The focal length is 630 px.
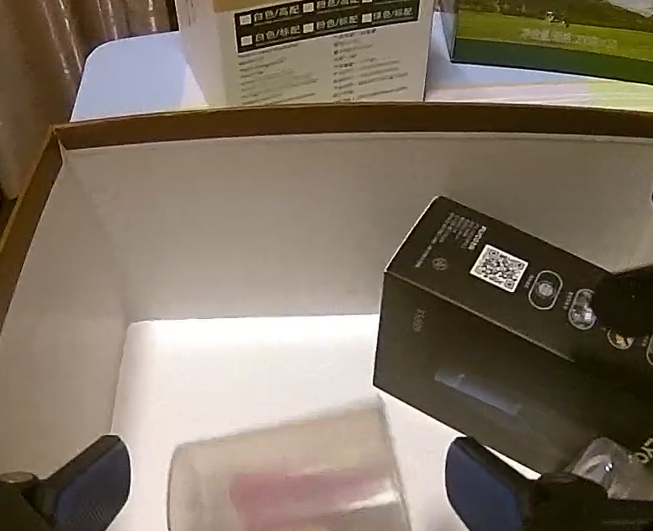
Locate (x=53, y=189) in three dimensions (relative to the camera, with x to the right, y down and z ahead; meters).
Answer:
(-0.091, -0.026, 0.196)

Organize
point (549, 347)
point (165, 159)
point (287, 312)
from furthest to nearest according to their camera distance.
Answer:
point (287, 312)
point (165, 159)
point (549, 347)

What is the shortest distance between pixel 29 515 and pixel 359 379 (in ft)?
0.637

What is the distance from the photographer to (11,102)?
4.150 feet

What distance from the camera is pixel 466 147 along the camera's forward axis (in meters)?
0.213

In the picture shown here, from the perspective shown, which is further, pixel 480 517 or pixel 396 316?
pixel 396 316

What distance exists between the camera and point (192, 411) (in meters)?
0.254

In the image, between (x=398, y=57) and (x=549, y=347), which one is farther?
(x=398, y=57)

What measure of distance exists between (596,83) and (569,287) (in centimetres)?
28.4

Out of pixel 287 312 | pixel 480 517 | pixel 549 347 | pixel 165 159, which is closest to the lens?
pixel 480 517

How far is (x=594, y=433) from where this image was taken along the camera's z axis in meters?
0.196

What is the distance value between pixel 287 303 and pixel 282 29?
14.6cm

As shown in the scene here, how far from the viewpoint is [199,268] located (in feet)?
0.837

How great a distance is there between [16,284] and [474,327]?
142 mm

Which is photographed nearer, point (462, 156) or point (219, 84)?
point (462, 156)

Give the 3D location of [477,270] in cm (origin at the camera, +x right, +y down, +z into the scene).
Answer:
(5.0, 0.1, 20.4)

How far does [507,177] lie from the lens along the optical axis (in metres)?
0.223

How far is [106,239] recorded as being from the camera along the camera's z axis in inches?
9.33

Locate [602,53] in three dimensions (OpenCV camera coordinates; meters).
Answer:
(0.201, -0.154, 0.406)

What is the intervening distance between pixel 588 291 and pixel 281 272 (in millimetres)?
123

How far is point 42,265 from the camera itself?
18.6 cm

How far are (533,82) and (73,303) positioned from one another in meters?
0.342

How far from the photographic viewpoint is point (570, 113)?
20.5 centimetres
